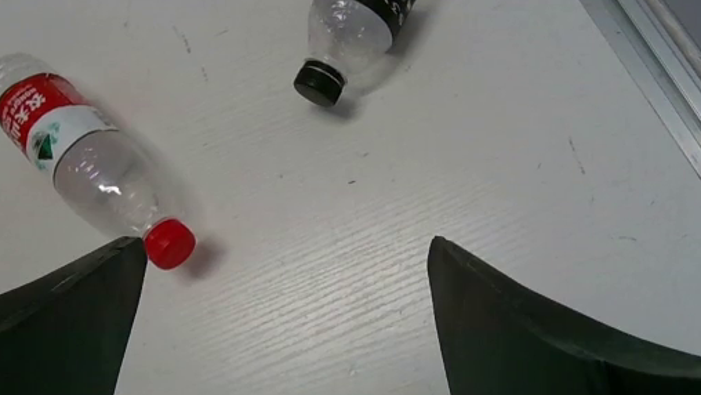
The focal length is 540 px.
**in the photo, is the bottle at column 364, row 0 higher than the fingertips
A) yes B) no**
A) yes

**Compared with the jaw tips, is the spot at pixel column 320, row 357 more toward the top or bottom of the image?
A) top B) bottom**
B) bottom

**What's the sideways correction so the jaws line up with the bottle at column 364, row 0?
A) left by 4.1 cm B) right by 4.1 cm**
B) right by 4.1 cm

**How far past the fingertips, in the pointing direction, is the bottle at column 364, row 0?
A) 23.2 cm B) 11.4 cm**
A) 23.2 cm

